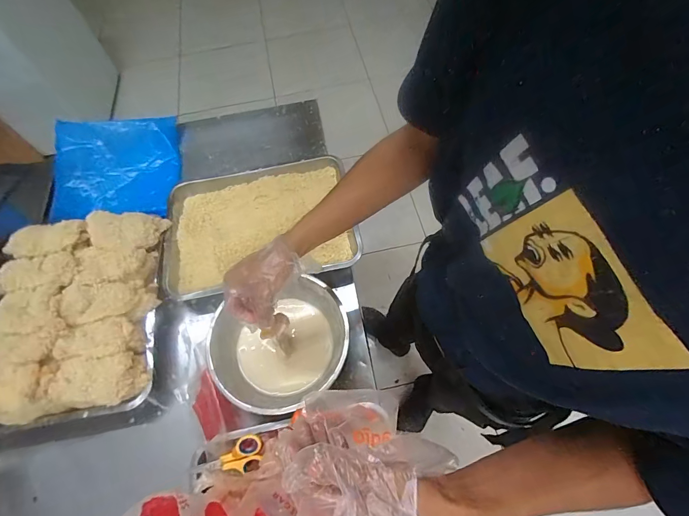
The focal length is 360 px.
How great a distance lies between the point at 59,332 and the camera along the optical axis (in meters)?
0.571

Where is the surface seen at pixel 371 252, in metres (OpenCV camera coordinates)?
(0.125, -0.025, 1.637)

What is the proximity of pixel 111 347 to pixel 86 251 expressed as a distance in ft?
0.689

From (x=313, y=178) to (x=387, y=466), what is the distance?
620 mm

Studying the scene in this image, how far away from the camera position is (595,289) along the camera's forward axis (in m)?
0.217

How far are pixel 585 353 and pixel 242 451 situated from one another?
0.484m

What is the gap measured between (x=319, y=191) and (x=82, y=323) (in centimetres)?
49.4

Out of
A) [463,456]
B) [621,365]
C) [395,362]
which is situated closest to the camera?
[621,365]

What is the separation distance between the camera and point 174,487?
653 millimetres

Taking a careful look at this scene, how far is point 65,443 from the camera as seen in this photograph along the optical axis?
59.7 cm

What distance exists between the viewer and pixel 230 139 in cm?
89.4

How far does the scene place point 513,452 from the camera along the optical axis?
1.178 feet

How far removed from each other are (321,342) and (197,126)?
2.186 ft

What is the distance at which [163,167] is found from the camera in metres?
0.848

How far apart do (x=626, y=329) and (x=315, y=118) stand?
84.0 centimetres

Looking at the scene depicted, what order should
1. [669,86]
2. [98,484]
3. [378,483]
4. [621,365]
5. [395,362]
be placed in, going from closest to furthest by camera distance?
[669,86] < [621,365] < [378,483] < [98,484] < [395,362]

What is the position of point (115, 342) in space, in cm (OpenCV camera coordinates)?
(-37.2, 13.7, 57.8)

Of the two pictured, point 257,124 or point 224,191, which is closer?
point 224,191

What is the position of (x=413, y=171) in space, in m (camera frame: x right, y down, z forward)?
(0.089, -0.112, 0.457)

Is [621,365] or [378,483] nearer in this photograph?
[621,365]

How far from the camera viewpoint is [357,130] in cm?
205.4

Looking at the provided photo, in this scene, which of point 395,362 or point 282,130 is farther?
point 395,362

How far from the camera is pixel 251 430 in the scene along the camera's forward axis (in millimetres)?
556
